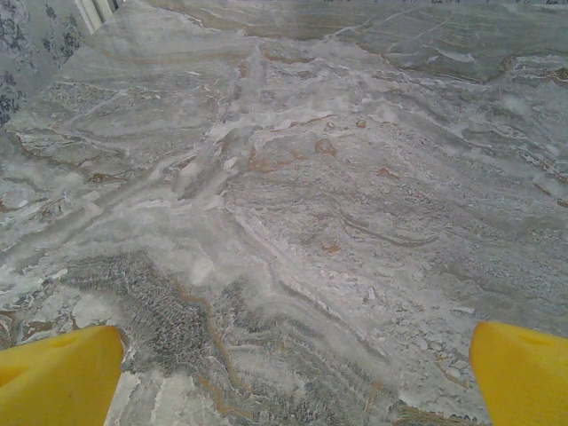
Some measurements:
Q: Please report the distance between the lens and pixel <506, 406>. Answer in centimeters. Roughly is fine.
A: About 8cm.
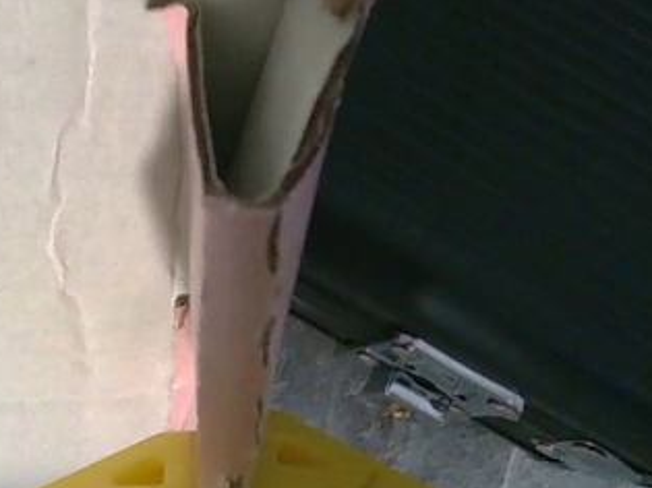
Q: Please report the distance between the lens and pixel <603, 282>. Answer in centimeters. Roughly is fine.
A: About 14cm.
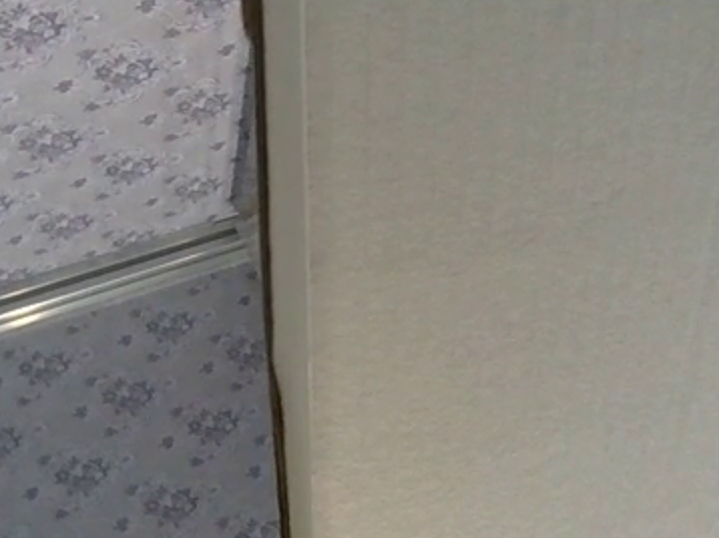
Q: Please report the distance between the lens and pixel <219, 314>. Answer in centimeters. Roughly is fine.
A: About 80cm.
